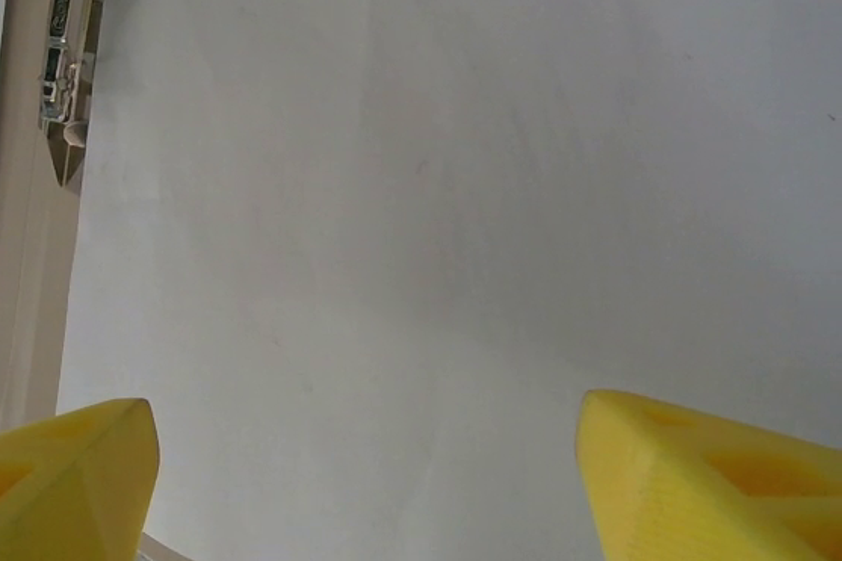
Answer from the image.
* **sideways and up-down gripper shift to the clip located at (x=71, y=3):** left by 0.09 meters / up by 0.05 meters
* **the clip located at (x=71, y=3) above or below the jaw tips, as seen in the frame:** above
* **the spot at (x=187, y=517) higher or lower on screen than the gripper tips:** lower
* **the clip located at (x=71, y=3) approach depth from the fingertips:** 0.12 meters
